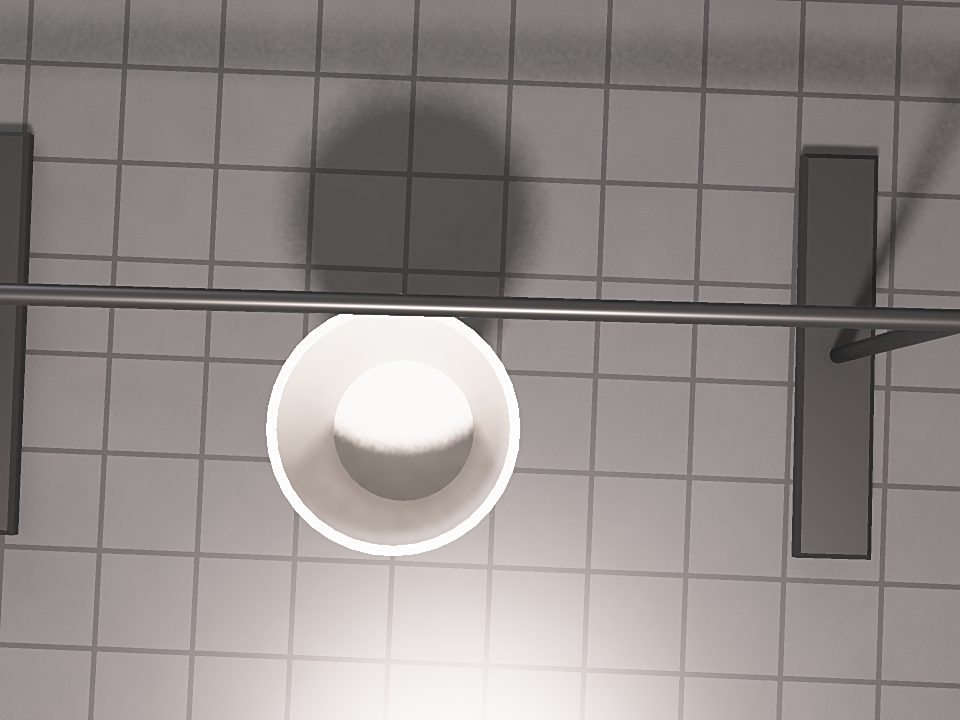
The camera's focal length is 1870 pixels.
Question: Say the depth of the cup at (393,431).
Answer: That's 0.636 metres.

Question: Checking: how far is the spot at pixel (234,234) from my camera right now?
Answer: 0.752 metres from the camera.

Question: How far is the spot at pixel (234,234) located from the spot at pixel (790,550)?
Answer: Best guess: 0.256 metres.

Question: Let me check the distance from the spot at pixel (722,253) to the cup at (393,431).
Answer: ~0.183 metres

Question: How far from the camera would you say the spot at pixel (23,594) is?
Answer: Roughly 0.745 metres from the viewpoint.

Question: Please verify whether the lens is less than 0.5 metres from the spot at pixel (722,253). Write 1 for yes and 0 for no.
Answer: 0

